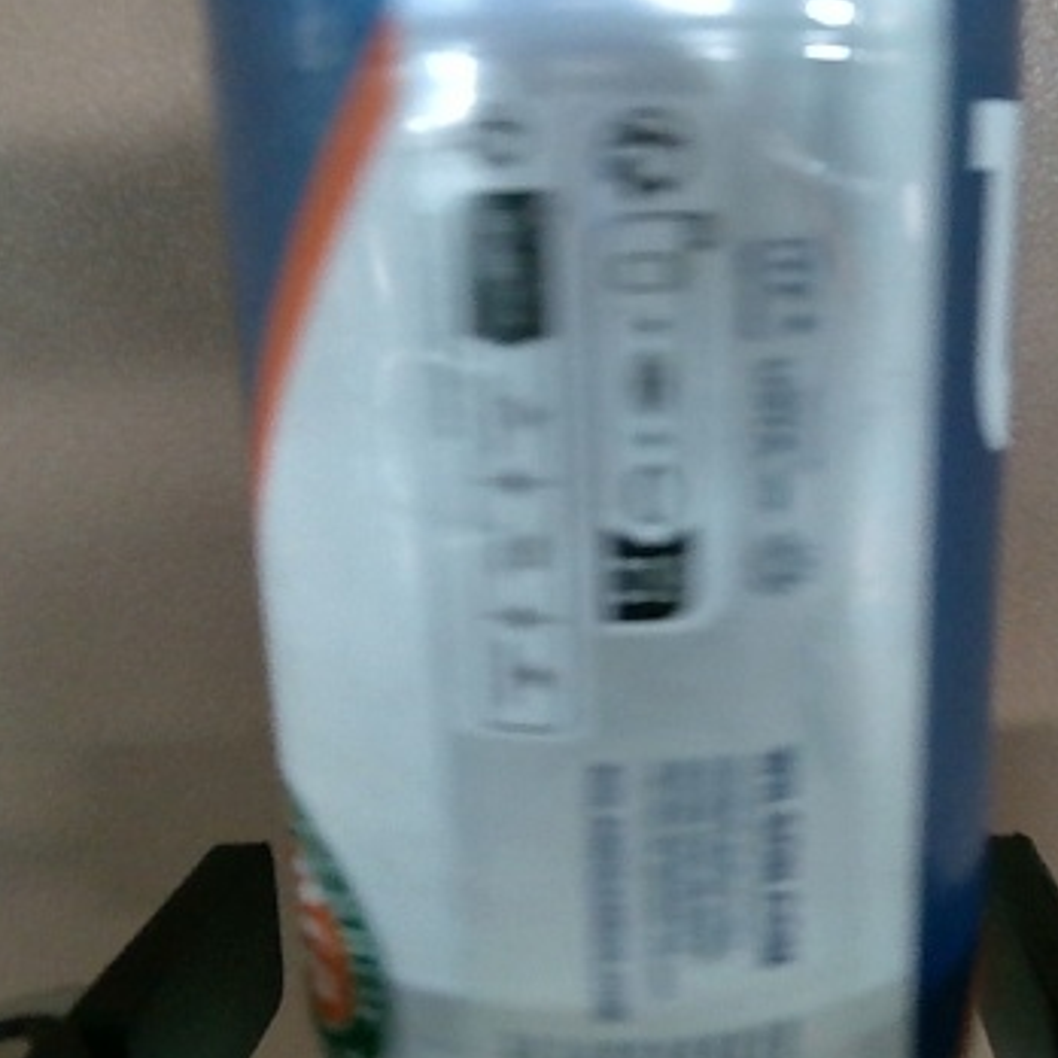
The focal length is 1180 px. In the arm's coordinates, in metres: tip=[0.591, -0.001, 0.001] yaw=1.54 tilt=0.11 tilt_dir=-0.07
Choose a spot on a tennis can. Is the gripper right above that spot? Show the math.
Tennis can: at (639, 487)
Where the gripper would land: (626, 858)
Error right in the image ≈ 0.007 m
Error up in the image ≈ 0.071 m
Image right, in the arm's axes = (cos(yaw), sin(yaw)) = (cos(1.54), sin(1.54)) = (0.031, 1.000)
Image up, in the arm's axes = (-sin(yaw), cos(yaw)) = (-1.000, 0.031)
Move = error right × image right + error up × image up = 0.007 × (0.031, 1.000) + 0.071 × (-1.000, 0.031) = (-0.071, 0.009) m
New position = tip + move = (0.591, -0.001) + (-0.071, 0.009) = (0.520, 0.008) m
Length of the move = √((-0.071)² + 0.009²) = 0.072 m
Lined up (within 0.02 m)? 0.072 ≥ 0.02, so no
